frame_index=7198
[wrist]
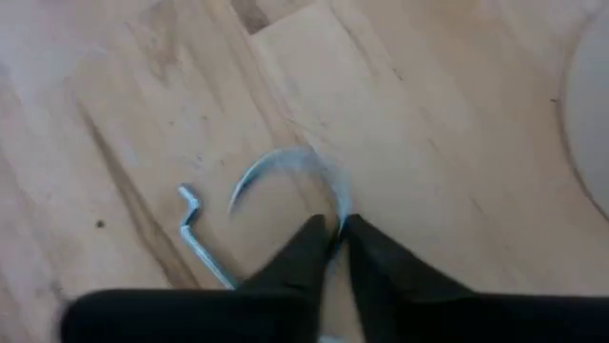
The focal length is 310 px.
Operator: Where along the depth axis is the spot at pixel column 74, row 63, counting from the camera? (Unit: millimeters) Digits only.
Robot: 93
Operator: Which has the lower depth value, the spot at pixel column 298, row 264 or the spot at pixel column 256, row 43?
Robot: spot at pixel column 298, row 264
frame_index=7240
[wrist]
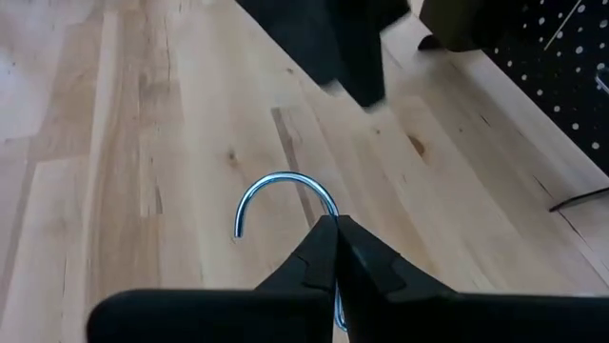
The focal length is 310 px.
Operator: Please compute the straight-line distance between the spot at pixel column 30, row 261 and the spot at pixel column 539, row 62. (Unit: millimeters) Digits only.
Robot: 495
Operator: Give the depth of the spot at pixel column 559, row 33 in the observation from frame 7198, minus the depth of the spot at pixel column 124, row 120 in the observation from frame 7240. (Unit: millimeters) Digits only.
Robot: -217
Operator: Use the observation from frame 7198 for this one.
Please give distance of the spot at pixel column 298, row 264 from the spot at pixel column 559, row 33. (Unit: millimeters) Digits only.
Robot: 106
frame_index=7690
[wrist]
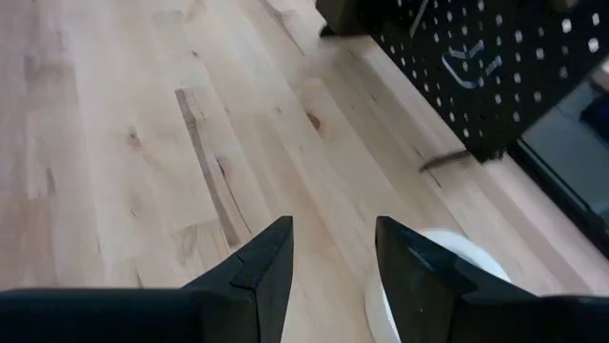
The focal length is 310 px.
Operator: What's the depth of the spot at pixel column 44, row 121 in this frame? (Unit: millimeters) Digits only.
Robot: 287
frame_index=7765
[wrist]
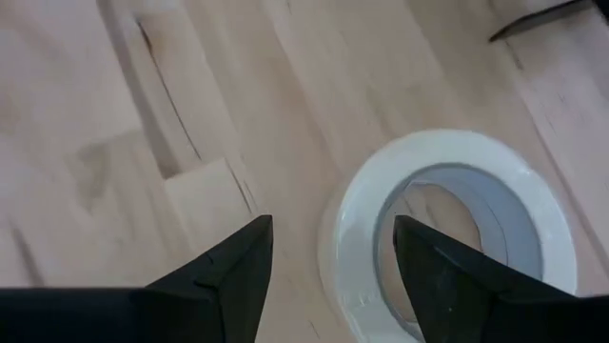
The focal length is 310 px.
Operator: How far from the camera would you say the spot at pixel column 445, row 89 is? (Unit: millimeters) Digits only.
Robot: 190
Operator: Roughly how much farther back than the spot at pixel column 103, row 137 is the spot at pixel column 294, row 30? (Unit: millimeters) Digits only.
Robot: 26
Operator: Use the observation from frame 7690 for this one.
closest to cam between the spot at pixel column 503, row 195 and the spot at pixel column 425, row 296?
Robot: spot at pixel column 425, row 296
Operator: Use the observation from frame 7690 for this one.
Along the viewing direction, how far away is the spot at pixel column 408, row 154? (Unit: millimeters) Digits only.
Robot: 355
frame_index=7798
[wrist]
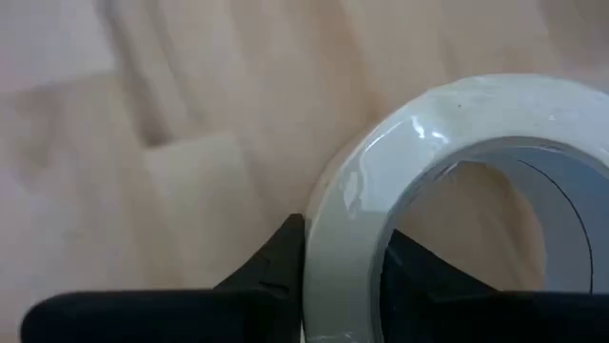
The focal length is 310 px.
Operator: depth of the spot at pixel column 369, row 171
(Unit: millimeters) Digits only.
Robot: 76
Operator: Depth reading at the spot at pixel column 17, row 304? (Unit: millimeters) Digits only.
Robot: 95
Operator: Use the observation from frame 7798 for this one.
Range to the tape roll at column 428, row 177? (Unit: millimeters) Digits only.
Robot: 77
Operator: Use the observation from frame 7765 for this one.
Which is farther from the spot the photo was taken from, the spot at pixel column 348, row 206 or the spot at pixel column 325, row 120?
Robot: spot at pixel column 325, row 120
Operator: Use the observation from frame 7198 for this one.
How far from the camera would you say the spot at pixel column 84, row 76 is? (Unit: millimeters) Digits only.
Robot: 93
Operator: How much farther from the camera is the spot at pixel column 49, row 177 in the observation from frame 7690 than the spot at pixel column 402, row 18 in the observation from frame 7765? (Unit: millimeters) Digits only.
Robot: 62
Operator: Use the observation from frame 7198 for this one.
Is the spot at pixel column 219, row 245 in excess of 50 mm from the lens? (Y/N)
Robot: Y.
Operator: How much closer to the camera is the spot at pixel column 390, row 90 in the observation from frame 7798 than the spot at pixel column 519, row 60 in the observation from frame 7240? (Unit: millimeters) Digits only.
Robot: 220
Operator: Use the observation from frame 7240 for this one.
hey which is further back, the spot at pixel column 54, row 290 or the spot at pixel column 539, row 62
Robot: spot at pixel column 539, row 62
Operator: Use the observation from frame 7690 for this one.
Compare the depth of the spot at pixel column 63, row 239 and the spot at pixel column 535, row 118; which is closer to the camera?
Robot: spot at pixel column 63, row 239
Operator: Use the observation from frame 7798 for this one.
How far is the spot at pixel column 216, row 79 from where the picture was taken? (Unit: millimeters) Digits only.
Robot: 110
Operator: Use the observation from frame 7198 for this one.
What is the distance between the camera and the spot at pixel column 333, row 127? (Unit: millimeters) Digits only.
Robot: 93
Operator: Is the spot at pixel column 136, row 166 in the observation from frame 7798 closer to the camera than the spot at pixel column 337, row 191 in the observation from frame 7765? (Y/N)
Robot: Y.
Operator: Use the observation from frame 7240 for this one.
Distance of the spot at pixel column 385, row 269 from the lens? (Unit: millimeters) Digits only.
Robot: 67
